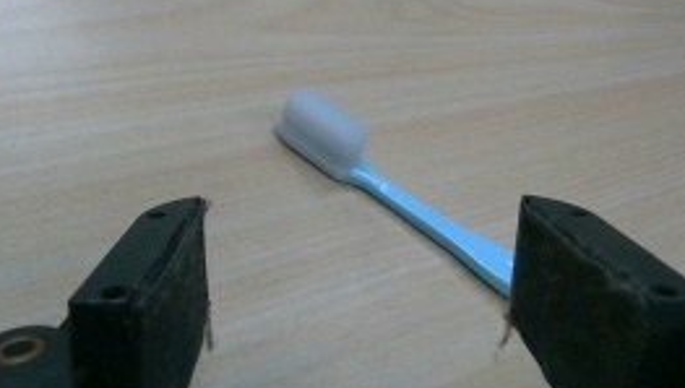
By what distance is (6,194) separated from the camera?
0.128 m

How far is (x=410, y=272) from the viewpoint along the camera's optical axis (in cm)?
15.3

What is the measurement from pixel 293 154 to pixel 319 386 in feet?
0.221

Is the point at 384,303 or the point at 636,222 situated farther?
the point at 636,222

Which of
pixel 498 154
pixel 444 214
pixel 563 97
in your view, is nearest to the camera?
pixel 444 214

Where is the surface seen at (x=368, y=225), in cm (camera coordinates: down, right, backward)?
(0.9, 0.7, -15.8)

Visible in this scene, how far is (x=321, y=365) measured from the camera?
129 millimetres

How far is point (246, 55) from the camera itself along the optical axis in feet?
0.602

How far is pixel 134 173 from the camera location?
14.3cm

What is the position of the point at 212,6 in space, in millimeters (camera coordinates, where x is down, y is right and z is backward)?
(-65, -45, -193)

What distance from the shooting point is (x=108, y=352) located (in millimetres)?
66

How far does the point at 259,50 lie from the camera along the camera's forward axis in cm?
18.8

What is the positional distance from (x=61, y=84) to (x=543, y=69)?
7.21 inches

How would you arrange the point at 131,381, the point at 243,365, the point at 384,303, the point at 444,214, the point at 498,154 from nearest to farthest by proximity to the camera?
the point at 131,381 → the point at 243,365 → the point at 384,303 → the point at 444,214 → the point at 498,154

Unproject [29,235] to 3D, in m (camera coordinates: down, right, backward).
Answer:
(0.009, -0.070, -0.124)

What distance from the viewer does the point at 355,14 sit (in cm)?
21.8

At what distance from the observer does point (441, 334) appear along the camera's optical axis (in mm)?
144

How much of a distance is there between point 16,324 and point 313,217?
7.5cm

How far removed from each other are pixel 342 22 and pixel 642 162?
12.6 centimetres

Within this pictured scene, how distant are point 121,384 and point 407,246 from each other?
0.102m

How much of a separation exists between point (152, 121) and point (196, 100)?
16 mm

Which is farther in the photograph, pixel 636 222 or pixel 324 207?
pixel 636 222

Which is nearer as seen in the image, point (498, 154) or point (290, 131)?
point (290, 131)
